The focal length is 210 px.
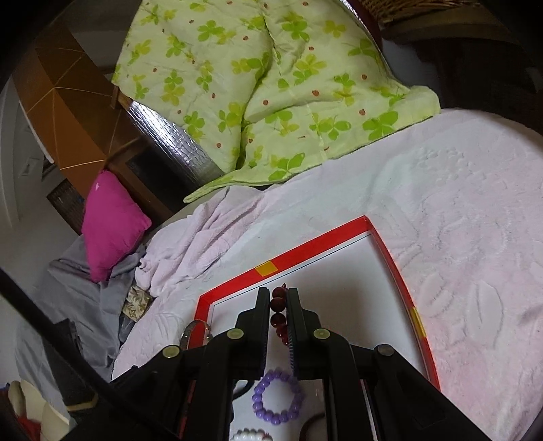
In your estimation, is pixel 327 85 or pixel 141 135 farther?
pixel 141 135

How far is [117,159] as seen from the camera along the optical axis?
642 millimetres

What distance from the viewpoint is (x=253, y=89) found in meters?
0.555

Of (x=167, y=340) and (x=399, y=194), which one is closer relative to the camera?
(x=399, y=194)

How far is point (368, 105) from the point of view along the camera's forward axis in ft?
1.419

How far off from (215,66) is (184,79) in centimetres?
15.1

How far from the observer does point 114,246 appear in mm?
602

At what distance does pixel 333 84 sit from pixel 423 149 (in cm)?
34.9

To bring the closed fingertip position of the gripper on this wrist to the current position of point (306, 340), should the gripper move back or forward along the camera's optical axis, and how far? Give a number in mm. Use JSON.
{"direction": "back", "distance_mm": 55}

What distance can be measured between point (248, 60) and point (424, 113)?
0.532 metres

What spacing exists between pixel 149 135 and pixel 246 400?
1.035m

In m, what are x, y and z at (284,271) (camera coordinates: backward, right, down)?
(-0.260, 0.012, 0.041)

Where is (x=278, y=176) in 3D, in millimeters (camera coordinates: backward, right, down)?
(-503, 7, -155)

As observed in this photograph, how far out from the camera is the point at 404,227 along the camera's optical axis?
204 mm

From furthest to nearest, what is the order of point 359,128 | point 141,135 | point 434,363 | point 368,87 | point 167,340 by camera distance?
point 141,135 → point 368,87 → point 359,128 → point 167,340 → point 434,363

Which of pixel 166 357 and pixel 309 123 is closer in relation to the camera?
pixel 166 357

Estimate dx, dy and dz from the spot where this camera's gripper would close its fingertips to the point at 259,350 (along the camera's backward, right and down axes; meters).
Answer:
(0.057, -0.007, 0.007)

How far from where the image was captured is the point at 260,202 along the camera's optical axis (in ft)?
1.551

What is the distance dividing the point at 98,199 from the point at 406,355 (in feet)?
3.124

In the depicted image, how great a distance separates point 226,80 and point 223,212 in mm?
449

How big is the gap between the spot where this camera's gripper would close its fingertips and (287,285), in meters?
0.120

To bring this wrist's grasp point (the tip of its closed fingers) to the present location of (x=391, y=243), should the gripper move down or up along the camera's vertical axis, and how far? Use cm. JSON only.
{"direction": "up", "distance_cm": 3.2}

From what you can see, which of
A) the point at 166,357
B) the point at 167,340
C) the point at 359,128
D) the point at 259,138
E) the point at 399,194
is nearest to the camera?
the point at 166,357

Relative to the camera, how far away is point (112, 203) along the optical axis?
1.957ft

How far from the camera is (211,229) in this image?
1.426ft

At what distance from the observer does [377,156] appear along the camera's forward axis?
1.093 ft

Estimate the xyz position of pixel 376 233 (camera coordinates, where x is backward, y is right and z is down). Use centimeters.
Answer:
(-18.9, 10.0, -0.6)
